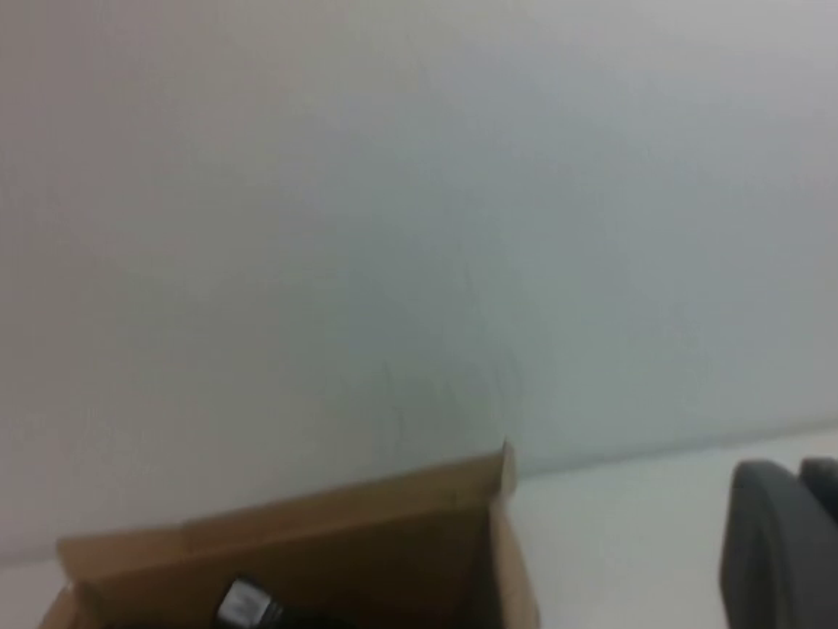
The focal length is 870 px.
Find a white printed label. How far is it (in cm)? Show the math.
Pixel: (243, 606)
Opposite edges: (225, 596), (264, 615)
Size in pixels = √((264 - 225)² + (615 - 596)²) = 43 px
Physical size ≈ 2.8 cm
Distance = focal length × physical size / size in pixels = 870 × 2.8 / 43 = 56.7 cm
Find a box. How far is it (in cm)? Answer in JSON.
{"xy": [411, 555], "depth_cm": 63.6}
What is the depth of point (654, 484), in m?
0.772
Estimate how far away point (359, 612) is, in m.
0.651
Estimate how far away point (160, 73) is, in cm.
69.2
